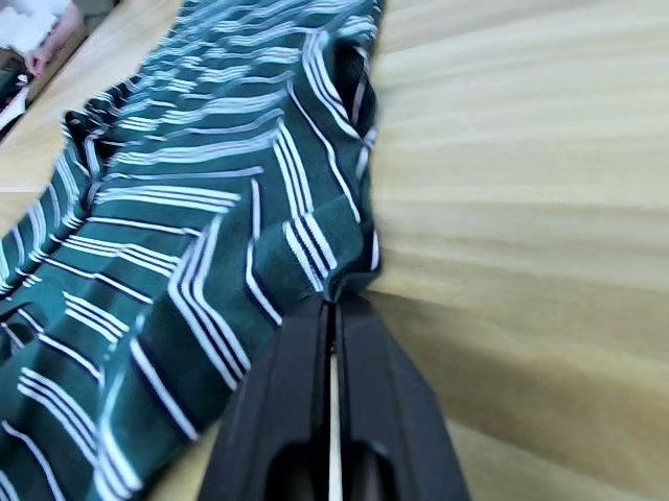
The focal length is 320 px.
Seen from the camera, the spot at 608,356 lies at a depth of 6.6 centimetres.
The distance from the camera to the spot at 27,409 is 11.9 centimetres.
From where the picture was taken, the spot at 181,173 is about 17.3 centimetres away.
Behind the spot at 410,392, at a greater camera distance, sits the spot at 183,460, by 3.7 centimetres.
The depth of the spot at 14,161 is 50.9 centimetres.
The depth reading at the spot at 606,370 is 6.5 centimetres.
